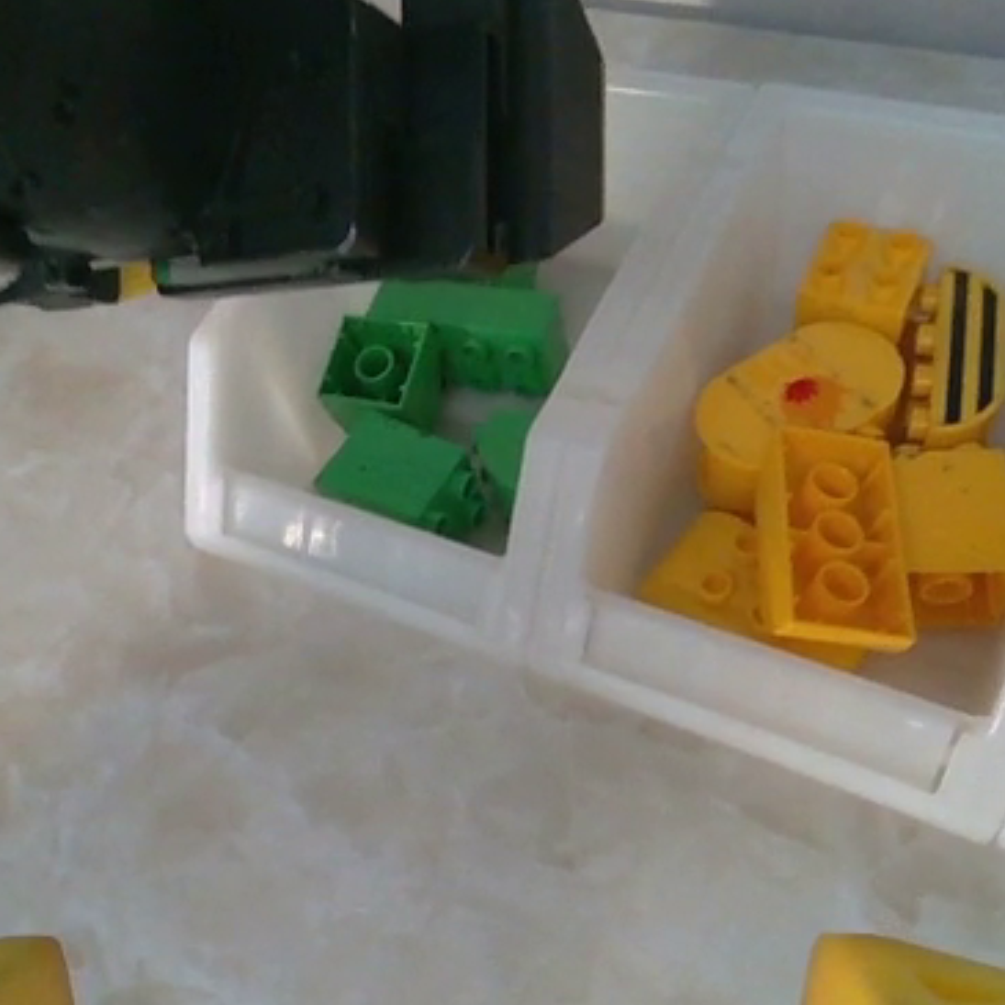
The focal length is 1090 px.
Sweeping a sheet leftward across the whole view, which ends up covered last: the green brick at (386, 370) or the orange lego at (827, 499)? the green brick
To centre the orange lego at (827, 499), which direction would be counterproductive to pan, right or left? left
